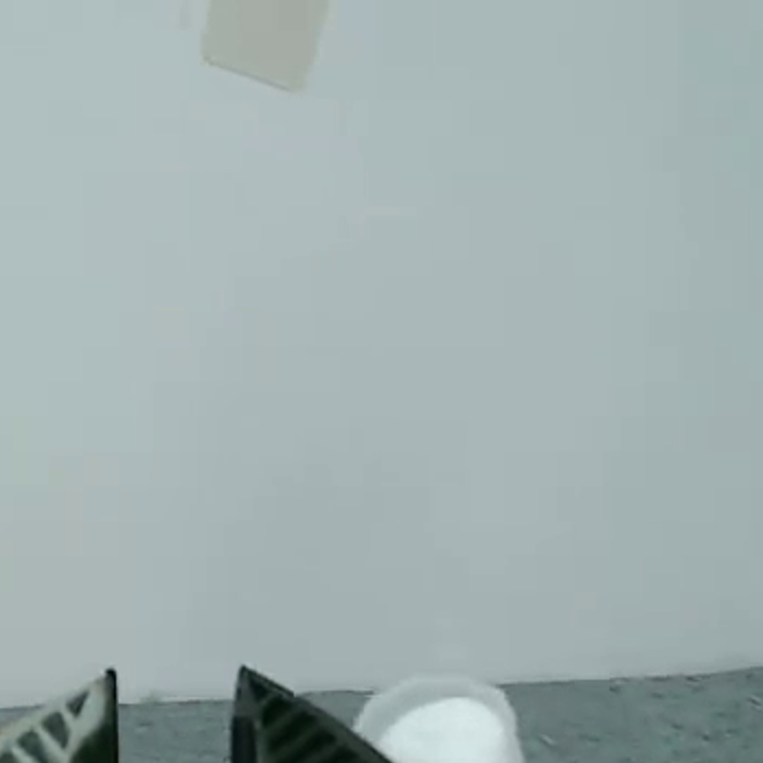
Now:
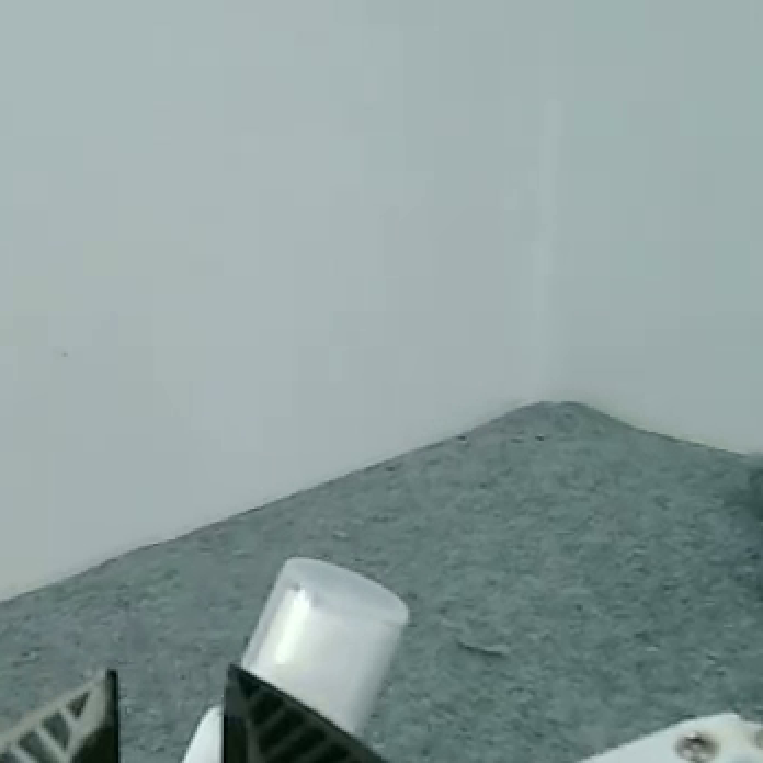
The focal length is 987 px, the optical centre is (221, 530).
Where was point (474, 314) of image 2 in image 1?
[738, 561]
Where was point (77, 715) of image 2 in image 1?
on the gripper
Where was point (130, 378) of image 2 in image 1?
[383, 529]
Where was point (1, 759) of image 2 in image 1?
on the gripper
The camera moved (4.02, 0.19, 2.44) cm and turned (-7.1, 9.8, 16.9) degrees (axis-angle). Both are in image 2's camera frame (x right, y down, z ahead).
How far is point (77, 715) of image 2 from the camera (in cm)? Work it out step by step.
Match in image 1: it moves with the camera, so can't triangulate
Depth by eye ≈ 11.9 cm
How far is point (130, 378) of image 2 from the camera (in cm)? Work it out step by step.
Match in image 1: (383, 529)
Lens distortion: small
Corrected for the turn = (383, 529) rotated by (7.1, -9.8, -16.9) degrees = (190, 386)
Disparity in x = 190 - 130 = 60 px
Pixels from centre = 190 - 221 = -31 px
Depth = (focal length · move right - pixels from centre · move ahead) / disparity = (987 · 4.02 - (-31) · 2.44) / 60 = (3967.74 - (-75.64)) / 60 = 4043.38 / 60 = 67.4 cm
